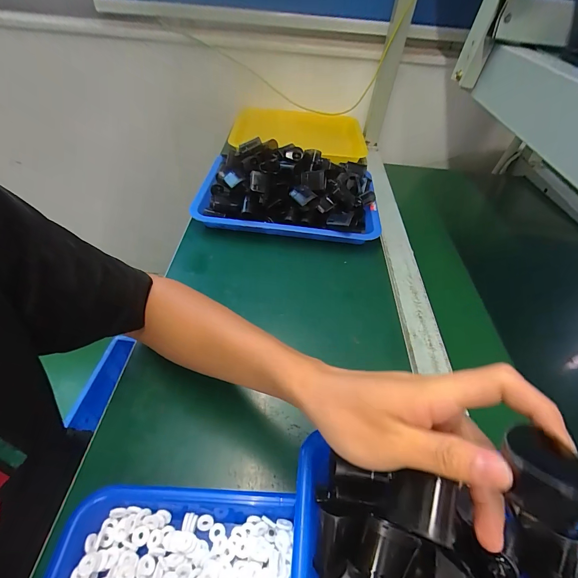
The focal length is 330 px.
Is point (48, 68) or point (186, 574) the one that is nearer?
point (186, 574)

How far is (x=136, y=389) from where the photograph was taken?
364 mm

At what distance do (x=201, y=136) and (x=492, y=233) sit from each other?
3.803 feet

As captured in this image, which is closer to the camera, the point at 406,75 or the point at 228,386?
the point at 228,386

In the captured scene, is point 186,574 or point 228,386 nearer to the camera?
point 186,574

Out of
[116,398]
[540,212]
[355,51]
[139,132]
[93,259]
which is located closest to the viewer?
[93,259]

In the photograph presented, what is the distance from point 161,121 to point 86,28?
246 mm

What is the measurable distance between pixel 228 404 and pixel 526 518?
0.946 ft

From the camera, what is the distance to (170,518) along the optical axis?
0.278 metres

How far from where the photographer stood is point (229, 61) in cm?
80.7

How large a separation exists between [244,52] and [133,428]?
0.834 metres

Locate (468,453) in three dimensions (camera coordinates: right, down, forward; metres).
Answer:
(0.094, 0.086, 0.172)

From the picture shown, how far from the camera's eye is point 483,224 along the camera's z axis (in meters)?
1.305

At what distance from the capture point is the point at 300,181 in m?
0.595

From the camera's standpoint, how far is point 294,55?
2.809ft

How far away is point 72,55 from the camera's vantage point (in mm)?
757

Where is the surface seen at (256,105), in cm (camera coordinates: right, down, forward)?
(-9.3, -51.9, 92.6)

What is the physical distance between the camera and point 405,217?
1435 millimetres

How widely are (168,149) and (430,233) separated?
112.8 cm

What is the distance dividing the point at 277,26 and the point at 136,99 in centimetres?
40.1

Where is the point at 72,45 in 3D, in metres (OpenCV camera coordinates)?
(-0.489, -0.550, 0.741)

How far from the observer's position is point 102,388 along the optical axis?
1.048 metres

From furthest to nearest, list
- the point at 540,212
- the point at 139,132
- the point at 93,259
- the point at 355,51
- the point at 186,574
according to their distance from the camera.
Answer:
the point at 540,212
the point at 139,132
the point at 355,51
the point at 93,259
the point at 186,574
